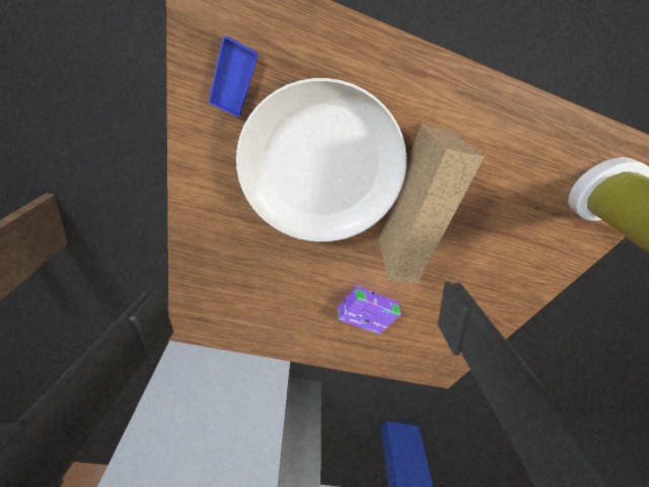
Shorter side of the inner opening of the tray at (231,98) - 33 mm
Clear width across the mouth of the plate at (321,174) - 212 mm
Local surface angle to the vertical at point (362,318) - 90°
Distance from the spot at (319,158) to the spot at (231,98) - 127 mm
